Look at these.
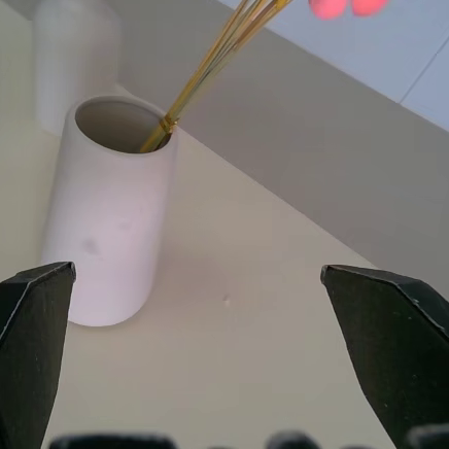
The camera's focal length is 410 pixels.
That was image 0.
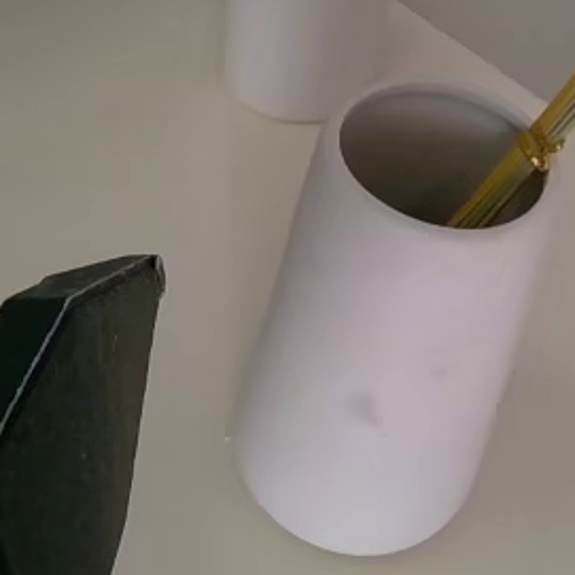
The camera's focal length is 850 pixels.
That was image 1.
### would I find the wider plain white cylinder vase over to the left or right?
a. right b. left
a

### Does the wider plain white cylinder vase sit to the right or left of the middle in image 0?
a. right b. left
b

